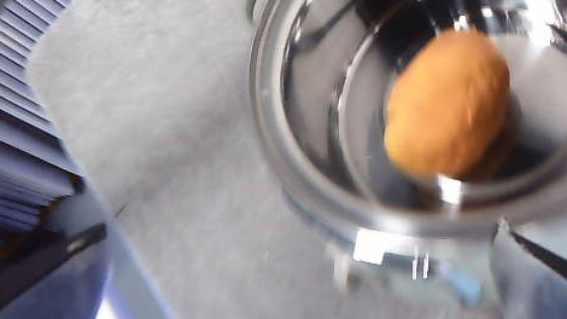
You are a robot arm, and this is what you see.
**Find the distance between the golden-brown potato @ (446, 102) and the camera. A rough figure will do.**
Approximately 30cm.

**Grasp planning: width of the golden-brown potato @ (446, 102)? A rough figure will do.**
Approximately 6cm.

